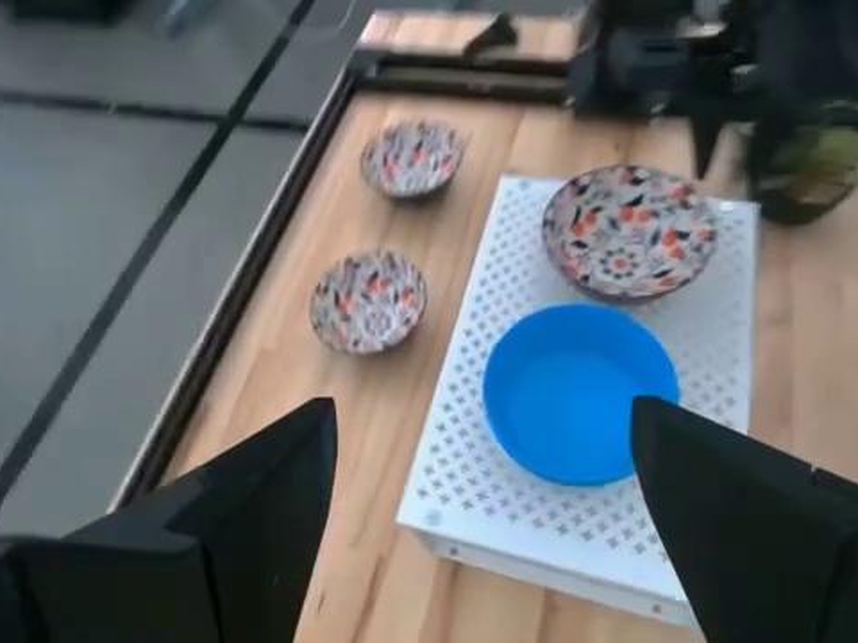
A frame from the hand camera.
How far forward must the end effector still travel before its fingertips draw level with the blue bowl at x=578, y=359?
=> 281 millimetres
How far forward must the end effector still travel before its fingertips draw level with the glossy floral bowl at x=630, y=217?
=> 376 millimetres
I need to line up with the glossy floral bowl at x=630, y=217. How far sideways?
=> right: 145 millimetres
Is the blue bowl at x=578, y=359 left or right of the gripper, and by how much?
=> right: 88 millimetres
